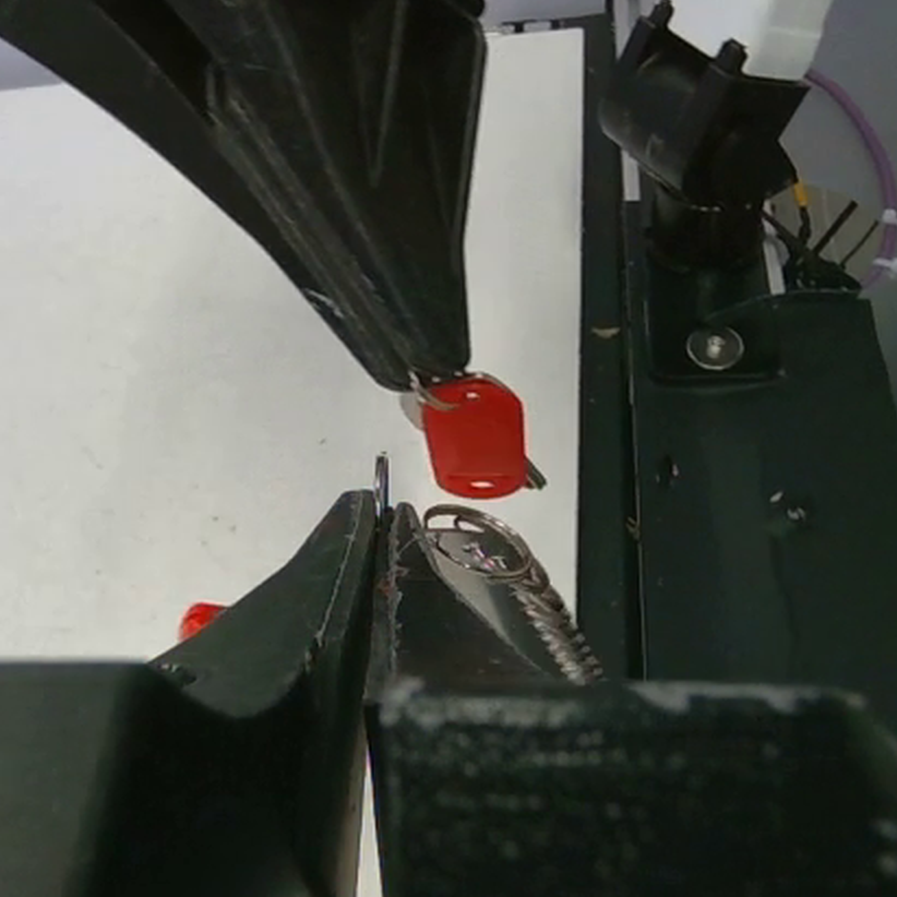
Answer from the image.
camera range to the red tag at (476, 437): 0.18 m
true width of the red tag at (476, 437): 0.02 m
